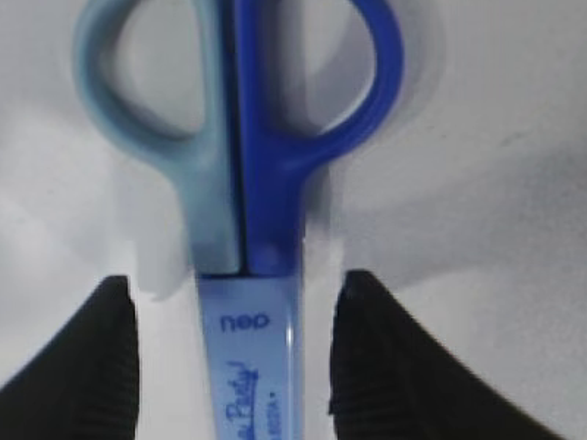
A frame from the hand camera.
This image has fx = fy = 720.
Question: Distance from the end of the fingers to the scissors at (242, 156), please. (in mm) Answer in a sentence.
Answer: Measured from the fingertips, the scissors at (242, 156) is 23 millimetres away.

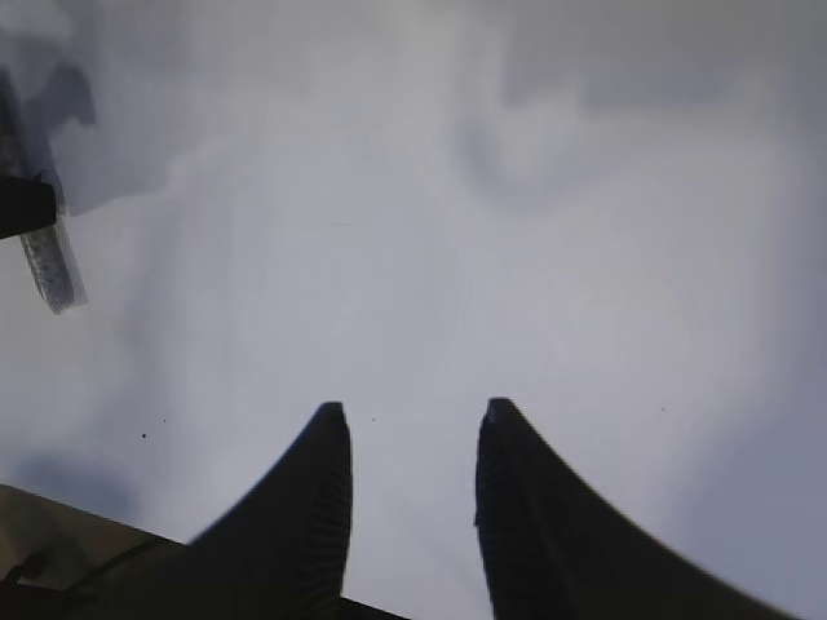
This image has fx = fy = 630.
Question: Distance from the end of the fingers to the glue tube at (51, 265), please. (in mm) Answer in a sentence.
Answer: Measured from the fingertips, the glue tube at (51, 265) is 305 millimetres away.

